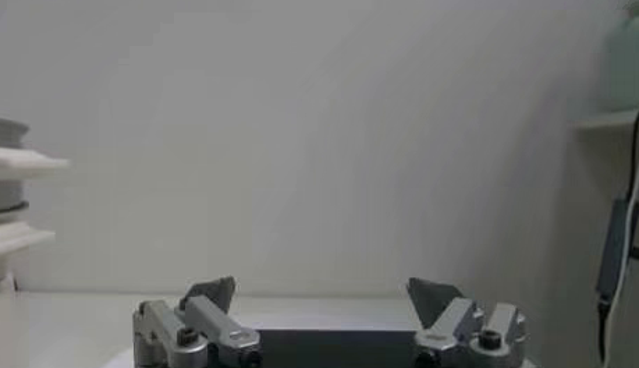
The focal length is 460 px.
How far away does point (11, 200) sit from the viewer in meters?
0.38

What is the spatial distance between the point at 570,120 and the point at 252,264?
546mm

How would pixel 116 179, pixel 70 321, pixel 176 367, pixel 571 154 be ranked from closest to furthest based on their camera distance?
pixel 176 367
pixel 70 321
pixel 116 179
pixel 571 154

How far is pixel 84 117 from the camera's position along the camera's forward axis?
638 millimetres

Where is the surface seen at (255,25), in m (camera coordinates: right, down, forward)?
(-0.094, -0.231, 0.661)

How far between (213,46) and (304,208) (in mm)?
271

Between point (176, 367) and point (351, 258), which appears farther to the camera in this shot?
point (351, 258)

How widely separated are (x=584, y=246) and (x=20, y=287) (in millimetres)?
868

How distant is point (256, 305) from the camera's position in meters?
0.63

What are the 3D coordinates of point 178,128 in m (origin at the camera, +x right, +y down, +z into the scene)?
(-0.205, -0.080, 0.655)

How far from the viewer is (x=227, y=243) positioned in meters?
0.67

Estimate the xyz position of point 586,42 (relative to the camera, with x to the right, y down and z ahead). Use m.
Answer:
(0.421, -0.223, 0.729)

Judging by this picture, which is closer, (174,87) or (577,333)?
(174,87)

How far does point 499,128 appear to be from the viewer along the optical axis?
2.352 ft

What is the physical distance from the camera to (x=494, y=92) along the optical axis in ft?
2.34

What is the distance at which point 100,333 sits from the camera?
19.95 inches

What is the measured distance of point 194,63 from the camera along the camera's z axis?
25.72 inches

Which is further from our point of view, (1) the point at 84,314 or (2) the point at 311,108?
(2) the point at 311,108

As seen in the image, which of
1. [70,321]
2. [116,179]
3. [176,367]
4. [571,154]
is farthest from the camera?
[571,154]

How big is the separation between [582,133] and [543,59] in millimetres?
134

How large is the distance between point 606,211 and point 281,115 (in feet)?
1.79

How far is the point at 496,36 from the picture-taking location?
708 millimetres

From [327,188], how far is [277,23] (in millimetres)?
255
